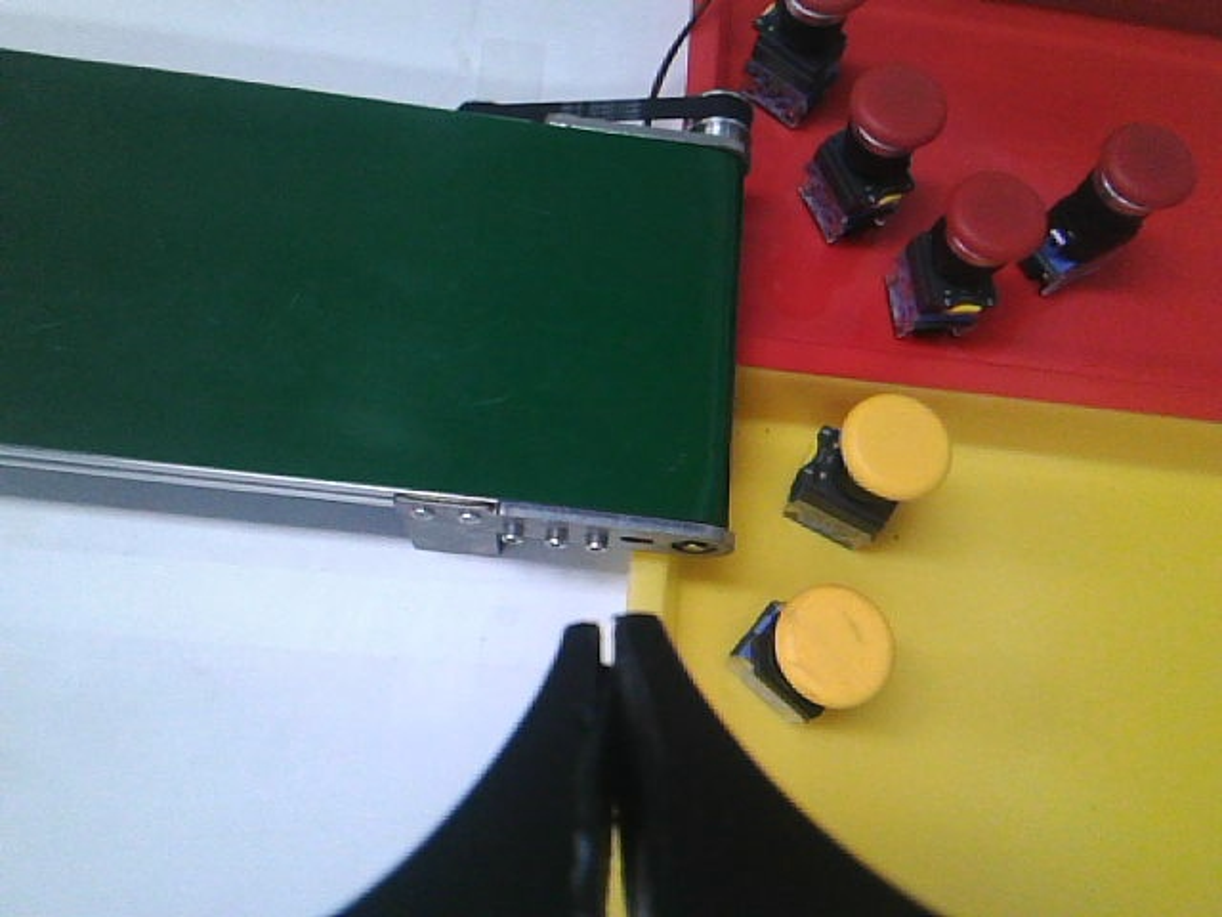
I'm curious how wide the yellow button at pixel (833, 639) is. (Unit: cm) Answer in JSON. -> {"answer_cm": 3.7}
